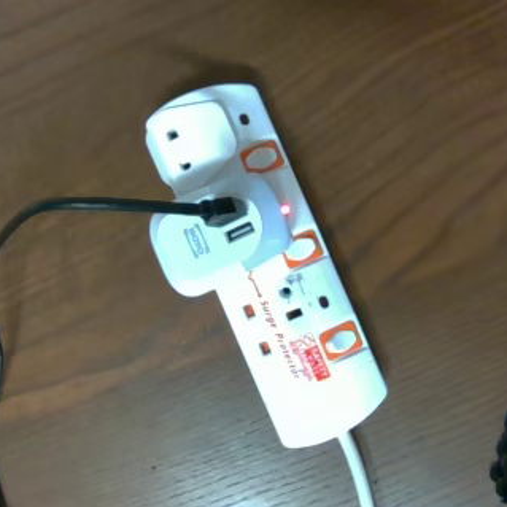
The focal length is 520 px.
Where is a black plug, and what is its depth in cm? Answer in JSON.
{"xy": [221, 212], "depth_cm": 24.7}
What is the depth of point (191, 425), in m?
0.325
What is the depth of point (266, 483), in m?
0.318
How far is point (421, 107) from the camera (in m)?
0.289
